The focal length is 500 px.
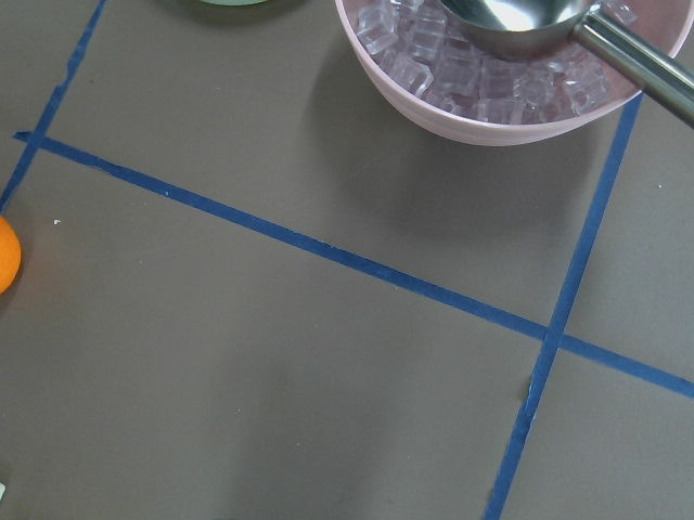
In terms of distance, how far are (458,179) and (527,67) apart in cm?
8.3

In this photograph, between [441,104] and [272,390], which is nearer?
[441,104]

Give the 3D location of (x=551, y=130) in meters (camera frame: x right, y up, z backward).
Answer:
(0.110, 0.070, -0.272)

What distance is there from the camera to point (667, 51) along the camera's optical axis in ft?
0.887

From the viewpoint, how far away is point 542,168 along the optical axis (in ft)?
1.155

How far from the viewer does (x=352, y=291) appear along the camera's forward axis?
1.136 feet

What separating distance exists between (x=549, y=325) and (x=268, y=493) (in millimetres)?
217

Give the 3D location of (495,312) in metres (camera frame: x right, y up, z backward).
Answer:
(0.099, -0.037, -0.339)

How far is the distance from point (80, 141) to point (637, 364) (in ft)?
1.388

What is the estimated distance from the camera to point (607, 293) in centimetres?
33.7

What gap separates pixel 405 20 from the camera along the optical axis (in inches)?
12.90

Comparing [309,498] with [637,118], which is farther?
[637,118]

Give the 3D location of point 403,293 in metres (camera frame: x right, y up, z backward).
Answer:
(0.038, -0.024, -0.344)

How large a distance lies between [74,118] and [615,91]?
37.3 centimetres

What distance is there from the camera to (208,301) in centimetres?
35.1

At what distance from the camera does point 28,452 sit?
34.2 centimetres

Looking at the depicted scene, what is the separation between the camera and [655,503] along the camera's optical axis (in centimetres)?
31.6

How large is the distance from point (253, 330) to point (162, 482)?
0.381 feet

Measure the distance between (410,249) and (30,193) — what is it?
283 millimetres

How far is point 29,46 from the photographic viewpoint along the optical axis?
0.390 metres
